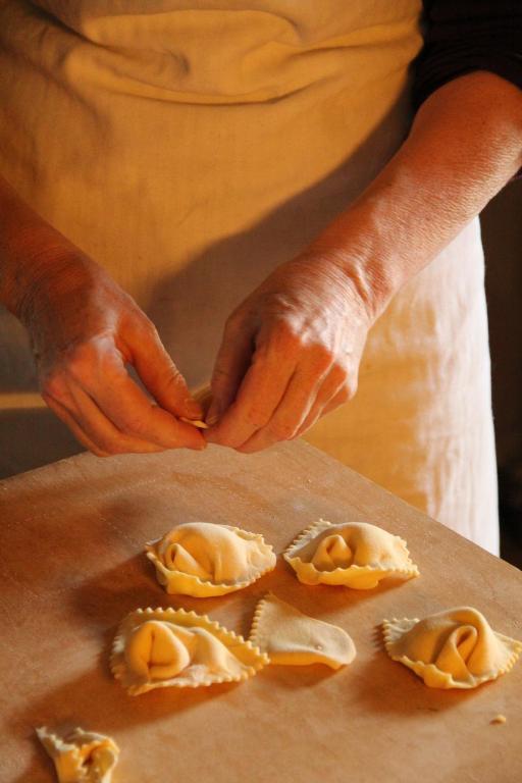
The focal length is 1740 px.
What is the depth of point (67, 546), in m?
0.904
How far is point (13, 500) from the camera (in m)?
0.940
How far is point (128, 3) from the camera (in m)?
0.963
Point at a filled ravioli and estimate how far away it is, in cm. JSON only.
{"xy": [178, 651], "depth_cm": 81.4}
